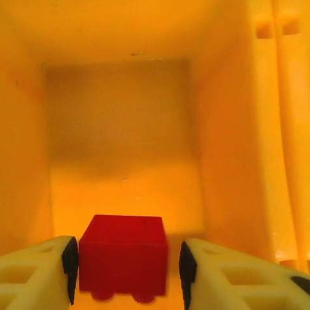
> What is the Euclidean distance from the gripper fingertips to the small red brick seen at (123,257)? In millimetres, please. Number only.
7
